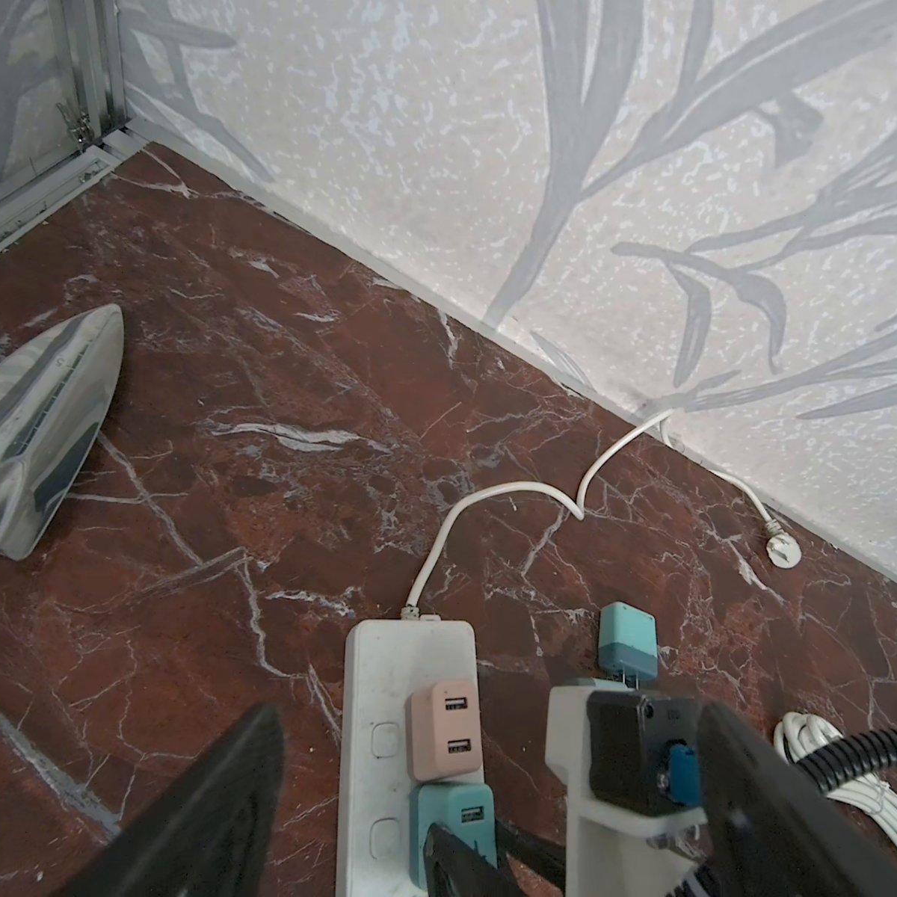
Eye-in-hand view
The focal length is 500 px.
To bring the tool in line with the trowel at x=7, y=434, nudge it left.
The axial distance from the jaws to the trowel at x=7, y=434 is 186 millimetres.
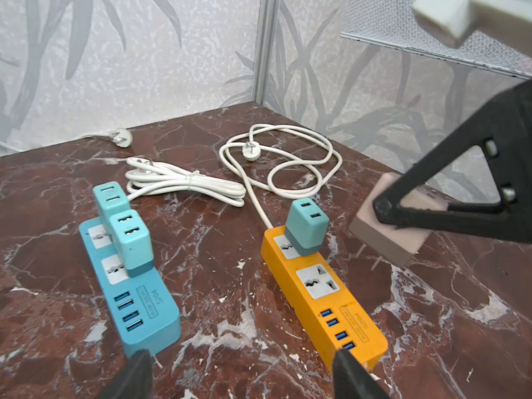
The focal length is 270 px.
To bring the tool in line with the blue strip at x=140, y=304, nudge it left.
The axial distance from the jaws to the blue strip at x=140, y=304 is 118 millimetres.
